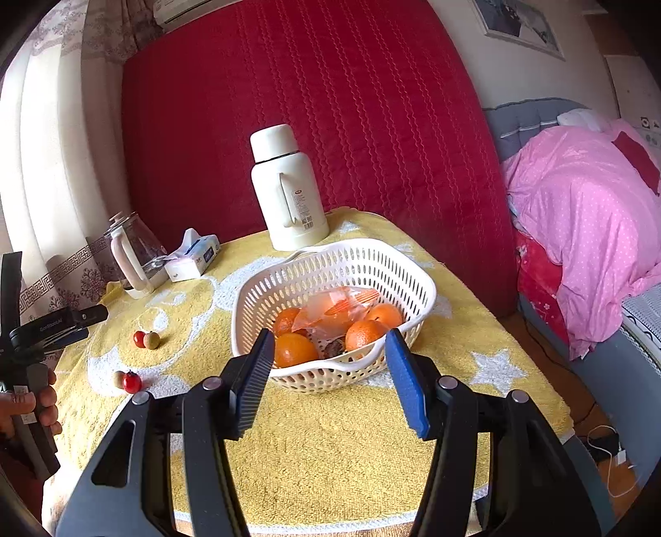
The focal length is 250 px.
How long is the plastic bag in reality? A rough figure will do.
8 cm

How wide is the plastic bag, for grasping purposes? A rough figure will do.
4 cm

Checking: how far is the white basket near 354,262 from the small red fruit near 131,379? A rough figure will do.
32 cm

